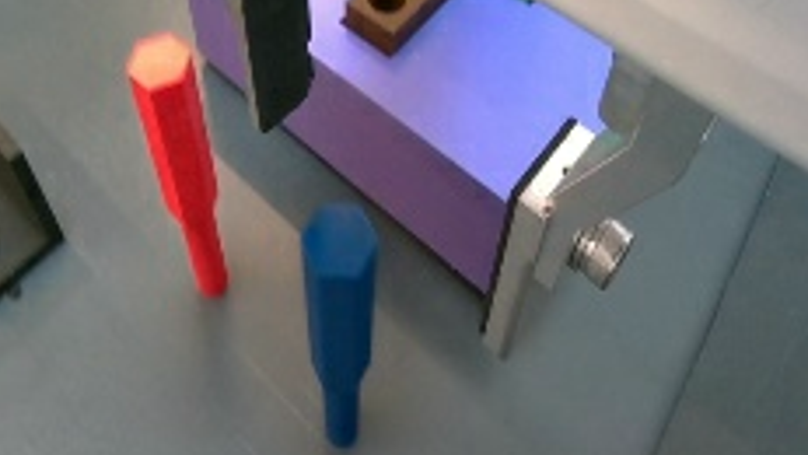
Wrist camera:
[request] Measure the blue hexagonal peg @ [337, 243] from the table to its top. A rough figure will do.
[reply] Approximately 10 centimeters
